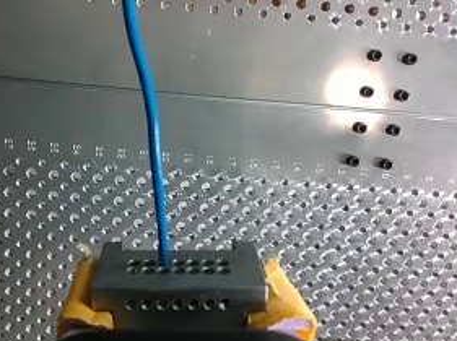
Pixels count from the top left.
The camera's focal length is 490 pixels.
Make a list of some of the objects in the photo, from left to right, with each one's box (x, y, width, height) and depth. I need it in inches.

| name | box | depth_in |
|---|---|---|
| black screw | [366, 49, 16, 13] | 16.1 |
| black screw | [402, 54, 16, 11] | 16.1 |

